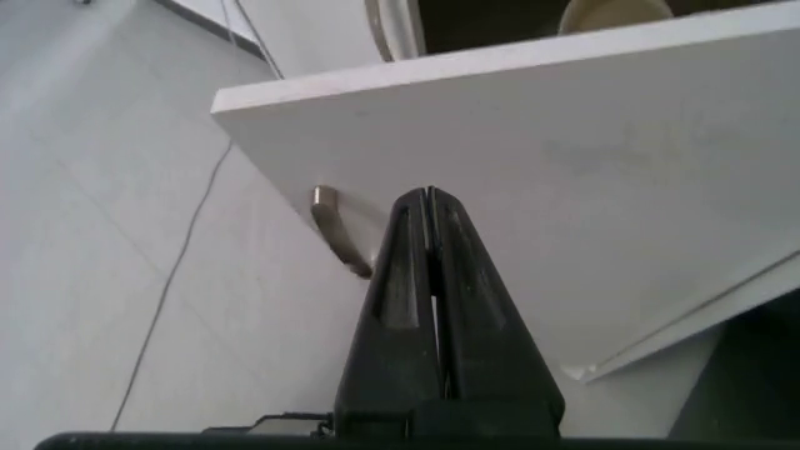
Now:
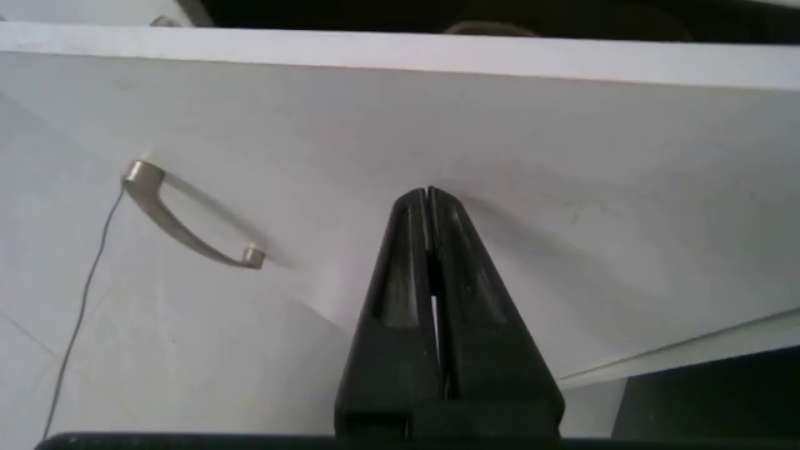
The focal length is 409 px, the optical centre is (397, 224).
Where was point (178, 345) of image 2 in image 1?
[262, 283]
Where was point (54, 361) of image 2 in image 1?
[160, 279]
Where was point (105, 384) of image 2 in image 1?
[198, 305]
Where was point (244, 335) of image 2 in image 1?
[320, 284]
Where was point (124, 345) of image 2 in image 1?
[217, 276]
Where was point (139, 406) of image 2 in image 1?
[223, 329]
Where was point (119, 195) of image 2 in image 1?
[228, 148]
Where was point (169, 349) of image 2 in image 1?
[254, 285]
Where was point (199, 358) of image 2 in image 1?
[279, 297]
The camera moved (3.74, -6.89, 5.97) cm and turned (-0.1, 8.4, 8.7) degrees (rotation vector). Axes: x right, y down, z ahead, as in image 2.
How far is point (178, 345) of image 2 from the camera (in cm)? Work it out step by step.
Same point in image 1: (262, 283)
Lens distortion: small
Without the rotation = (262, 283) rotated by (0.1, -8.4, -8.7) degrees = (203, 311)
Parallax in y = 311 - 345 = -34 px
Pixels from centre = 311 - 224 = 87 px
Depth = (focal length × move down - pixels from centre × move ahead) / parallax = (409 × (-6.89) - 87 × 5.97) / (-34) = (-2818.01 - 519.39) / (-34) = -3337.4 / (-34) = 98.2 cm
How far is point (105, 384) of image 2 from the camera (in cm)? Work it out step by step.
Same point in image 1: (198, 305)
Lens distortion: small
Without the rotation = (198, 305) rotated by (0.1, -8.4, -8.7) degrees = (134, 348)
Parallax in y = 348 - 384 = -36 px
Pixels from centre = 348 - 224 = 124 px
Depth = (focal length × move down - pixels from centre × move ahead) / parallax = (409 × (-6.89) - 124 × 5.97) / (-36) = (-2818.01 - 740.28) / (-36) = -3558.29 / (-36) = 98.8 cm
